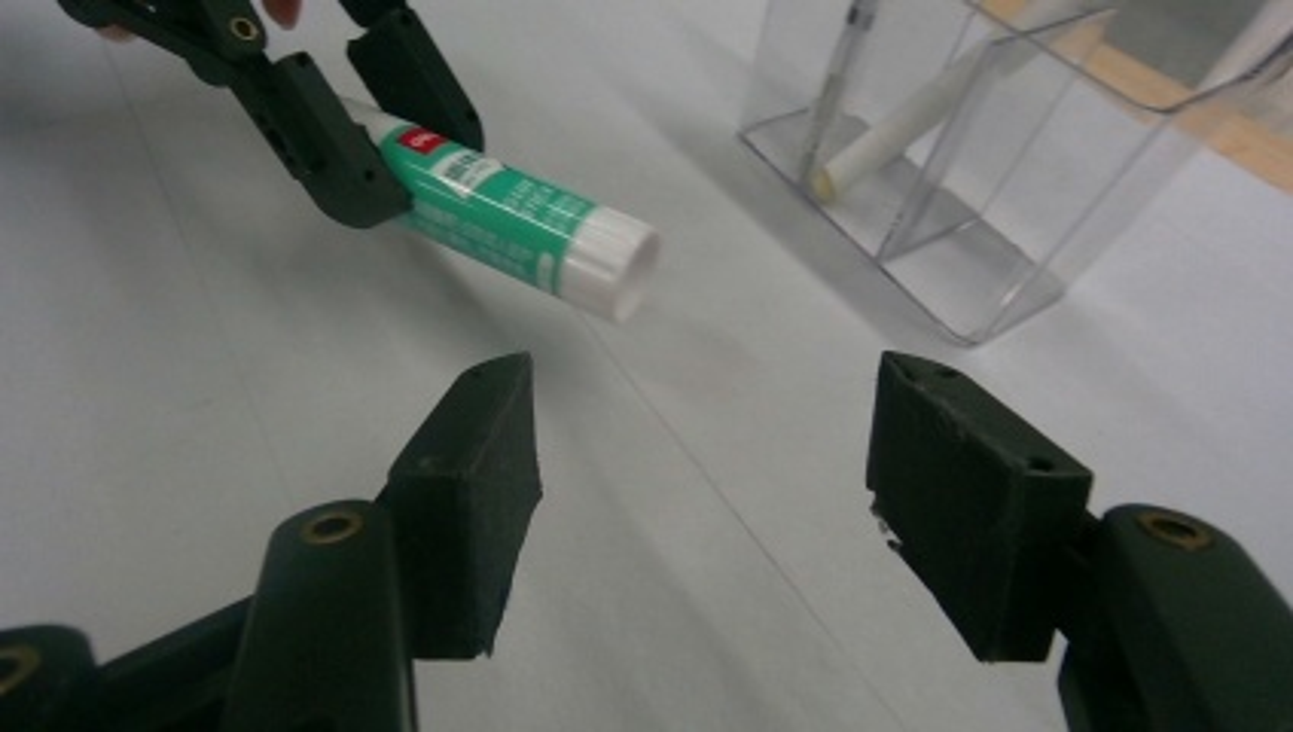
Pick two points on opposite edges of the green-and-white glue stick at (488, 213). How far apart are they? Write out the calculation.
True span ≈ 2.3 cm
Edges: (470, 257), (509, 167)
Apparent span = √((509 − 470)² + (257 − 167)²) = 98 px
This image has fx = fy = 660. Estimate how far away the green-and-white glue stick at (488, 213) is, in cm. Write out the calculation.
Distance = focal length × true span / apparent span = 660 × 2.3 / 98 = 15.5 cm
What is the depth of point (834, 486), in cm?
17.8
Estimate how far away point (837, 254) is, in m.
0.231
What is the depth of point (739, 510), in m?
0.171
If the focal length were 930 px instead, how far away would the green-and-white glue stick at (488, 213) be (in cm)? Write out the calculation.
Distance = focal length × true span / apparent span = 930 × 2.3 / 98 = 21.8 cm
